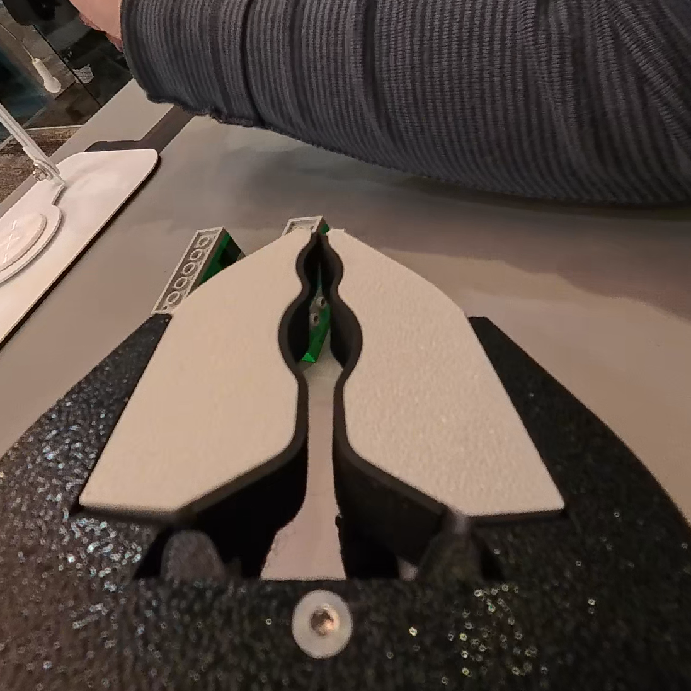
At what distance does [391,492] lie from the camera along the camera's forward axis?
0.071 m

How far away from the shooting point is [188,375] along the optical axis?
0.083 meters

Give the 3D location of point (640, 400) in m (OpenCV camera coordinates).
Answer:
(0.081, 0.013, 0.150)

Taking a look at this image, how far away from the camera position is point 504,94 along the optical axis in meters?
0.158

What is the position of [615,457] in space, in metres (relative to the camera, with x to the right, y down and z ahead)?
(0.037, 0.014, 0.076)

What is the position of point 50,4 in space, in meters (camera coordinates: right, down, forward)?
(-0.176, -0.204, 0.266)

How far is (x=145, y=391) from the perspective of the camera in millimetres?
80

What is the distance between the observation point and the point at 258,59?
0.195 meters

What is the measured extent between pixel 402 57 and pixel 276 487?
6.09 inches

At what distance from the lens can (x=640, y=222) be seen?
0.178m

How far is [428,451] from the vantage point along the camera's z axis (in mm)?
75

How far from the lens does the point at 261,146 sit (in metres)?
0.317

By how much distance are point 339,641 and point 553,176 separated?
165mm

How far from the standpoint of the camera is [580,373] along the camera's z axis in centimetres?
16.0

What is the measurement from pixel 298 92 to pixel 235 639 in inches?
7.59
